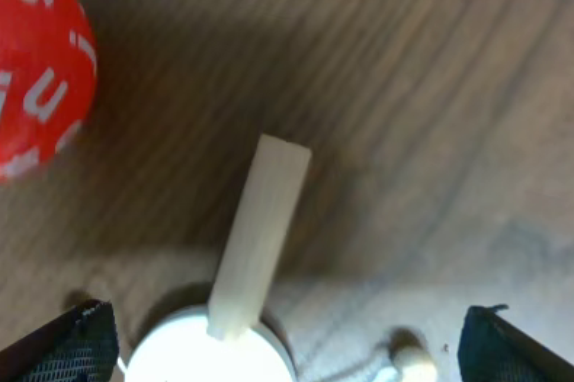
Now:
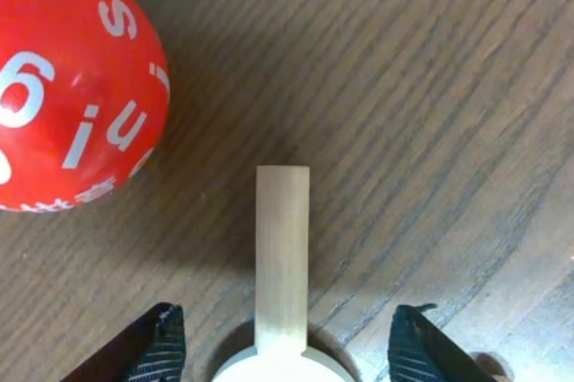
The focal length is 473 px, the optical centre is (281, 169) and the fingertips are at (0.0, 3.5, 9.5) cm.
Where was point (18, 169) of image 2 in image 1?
out of view
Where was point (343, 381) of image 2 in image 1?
[279, 351]
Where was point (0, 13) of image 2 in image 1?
out of view
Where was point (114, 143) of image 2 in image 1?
[32, 112]
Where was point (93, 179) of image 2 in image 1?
[13, 150]
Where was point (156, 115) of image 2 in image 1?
[80, 86]
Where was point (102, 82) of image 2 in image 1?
[15, 48]
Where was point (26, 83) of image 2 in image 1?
out of view
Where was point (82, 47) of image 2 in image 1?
out of view
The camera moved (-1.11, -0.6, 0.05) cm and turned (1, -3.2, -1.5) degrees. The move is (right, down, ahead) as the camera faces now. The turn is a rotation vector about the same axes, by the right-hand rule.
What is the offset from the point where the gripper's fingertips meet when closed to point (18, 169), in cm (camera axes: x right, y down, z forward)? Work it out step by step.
Match in image 1: out of view, so can't triangulate
Depth by eye ≈ 9.8 cm
Right of the camera = (x − centre x) × depth ÷ focal length = (18 − 281) × 9.8 ÷ 473 = -5.4 cm
Down from the camera = (y − centre y) × depth ÷ focal length = (169 − 169) × 9.8 ÷ 473 = 0.0 cm
From the fingertips = (right, down, depth) − fingertips = (-5.4, 0.0, 9.8) − (0.0, 3.5, 9.5) = (-5.4, -3.5, 0.3) cm
Between the fingers? no
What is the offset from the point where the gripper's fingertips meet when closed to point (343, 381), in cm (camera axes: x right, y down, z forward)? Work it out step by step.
Match in image 1: (279, 351)
Lens distortion: small
Without the rotation = (279, 351) rotated by (-1, 3.2, 1.5) degrees = (301, 361)
Disparity in x = 301 − 343 = -42 px
Pixels from centre = 301 − 281 = 20 px
Depth = (focal length × move right − pixels from centre × move ahead) ÷ disparity = (473 × (-1.11) − 20 × 0.05) ÷ (-42) = (-525.03 − 1) ÷ (-42) = -526.03 ÷ (-42) = 12.5 cm
Right of the camera = (x − centre x) × depth ÷ focal length = (343 − 281) × 12.5 ÷ 473 = 1.6 cm
Down from the camera = (y − centre y) × depth ÷ focal length = (381 − 169) × 12.5 ÷ 473 = 5.6 cm
From the fingertips = (right, down, depth) − fingertips = (1.6, 5.6, 12.5) − (0.0, 3.5, 9.5) = (1.6, 2.1, 3.0) cm
Between the fingers? no
